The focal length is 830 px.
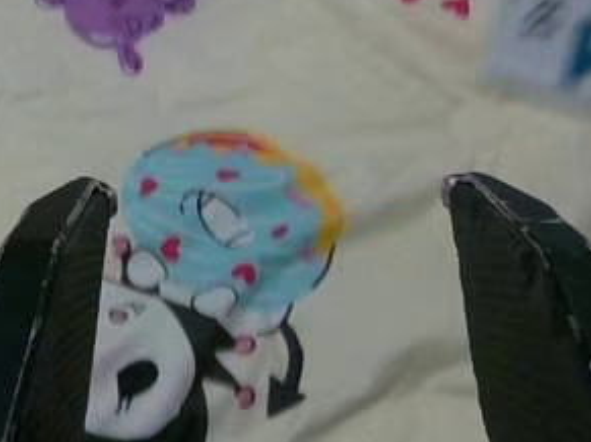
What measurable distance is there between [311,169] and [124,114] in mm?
121

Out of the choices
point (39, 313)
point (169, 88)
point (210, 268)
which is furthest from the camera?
point (169, 88)

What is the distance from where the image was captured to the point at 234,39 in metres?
0.541

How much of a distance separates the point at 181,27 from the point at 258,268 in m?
0.188

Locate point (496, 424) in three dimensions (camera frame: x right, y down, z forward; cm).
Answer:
(2.3, 2.3, 10.2)

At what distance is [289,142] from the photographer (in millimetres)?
501

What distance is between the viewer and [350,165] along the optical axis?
1.620ft

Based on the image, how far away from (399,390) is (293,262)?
0.084m

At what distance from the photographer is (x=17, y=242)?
0.088 metres

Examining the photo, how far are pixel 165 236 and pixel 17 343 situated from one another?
38.4 centimetres

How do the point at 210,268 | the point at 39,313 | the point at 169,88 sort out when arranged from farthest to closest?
the point at 169,88 > the point at 210,268 > the point at 39,313

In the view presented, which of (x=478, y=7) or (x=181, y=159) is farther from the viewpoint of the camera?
(x=478, y=7)

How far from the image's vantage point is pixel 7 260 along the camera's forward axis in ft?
0.278

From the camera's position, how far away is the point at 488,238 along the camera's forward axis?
103 millimetres

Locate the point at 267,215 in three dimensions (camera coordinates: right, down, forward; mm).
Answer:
(-17, -3, 471)

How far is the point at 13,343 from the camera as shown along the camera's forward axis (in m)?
0.076

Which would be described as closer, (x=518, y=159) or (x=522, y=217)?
(x=522, y=217)

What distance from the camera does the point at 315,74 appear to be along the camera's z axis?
20.87 inches

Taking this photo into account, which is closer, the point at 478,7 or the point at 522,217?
the point at 522,217

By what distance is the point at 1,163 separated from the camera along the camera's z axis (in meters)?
0.481

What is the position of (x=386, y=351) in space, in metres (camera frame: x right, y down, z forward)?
(0.045, 0.065, 0.435)

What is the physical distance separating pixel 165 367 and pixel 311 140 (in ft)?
0.544

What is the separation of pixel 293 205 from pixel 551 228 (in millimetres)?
384
